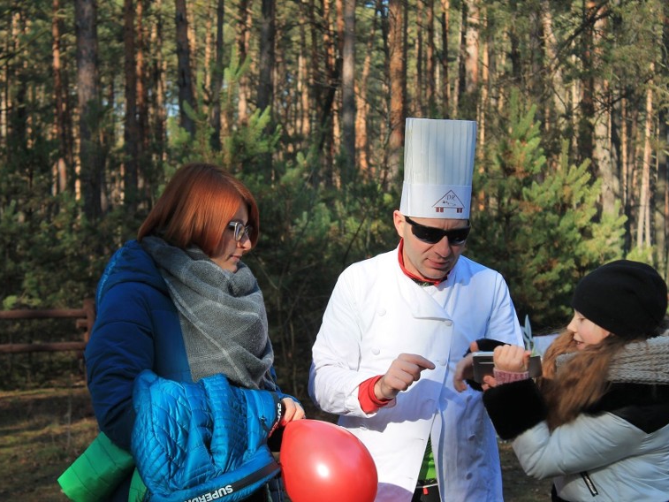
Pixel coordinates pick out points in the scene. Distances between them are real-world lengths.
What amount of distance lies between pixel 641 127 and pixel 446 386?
1378 inches

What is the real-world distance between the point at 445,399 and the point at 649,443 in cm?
68

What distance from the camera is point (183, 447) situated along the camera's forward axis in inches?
90.6

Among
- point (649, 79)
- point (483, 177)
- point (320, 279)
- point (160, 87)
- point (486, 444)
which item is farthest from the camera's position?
point (160, 87)

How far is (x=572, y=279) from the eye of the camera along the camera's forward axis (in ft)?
42.1

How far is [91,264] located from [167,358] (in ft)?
36.6

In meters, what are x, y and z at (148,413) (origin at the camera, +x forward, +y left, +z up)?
(2.27, 0.46, -0.40)

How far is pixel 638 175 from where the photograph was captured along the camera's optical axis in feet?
173

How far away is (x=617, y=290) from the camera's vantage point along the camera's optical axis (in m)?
2.65

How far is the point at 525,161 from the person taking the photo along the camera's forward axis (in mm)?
11999

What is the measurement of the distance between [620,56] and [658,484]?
19.9m

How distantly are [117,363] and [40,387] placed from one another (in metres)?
11.7

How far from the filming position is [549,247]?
12261mm

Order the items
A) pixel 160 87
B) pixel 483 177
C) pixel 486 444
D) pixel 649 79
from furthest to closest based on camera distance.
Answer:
pixel 160 87, pixel 649 79, pixel 483 177, pixel 486 444

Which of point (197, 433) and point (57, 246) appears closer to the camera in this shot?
point (197, 433)

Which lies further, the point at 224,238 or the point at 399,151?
the point at 399,151

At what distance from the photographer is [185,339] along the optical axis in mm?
2547

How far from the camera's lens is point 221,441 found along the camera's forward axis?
2355mm

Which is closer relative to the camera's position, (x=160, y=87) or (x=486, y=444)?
(x=486, y=444)

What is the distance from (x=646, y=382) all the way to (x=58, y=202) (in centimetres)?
1187

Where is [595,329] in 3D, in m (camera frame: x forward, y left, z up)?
(2.72, -0.77, -0.23)

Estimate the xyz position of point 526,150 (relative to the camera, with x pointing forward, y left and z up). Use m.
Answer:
(11.97, -2.49, 1.30)

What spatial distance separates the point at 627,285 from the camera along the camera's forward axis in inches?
104
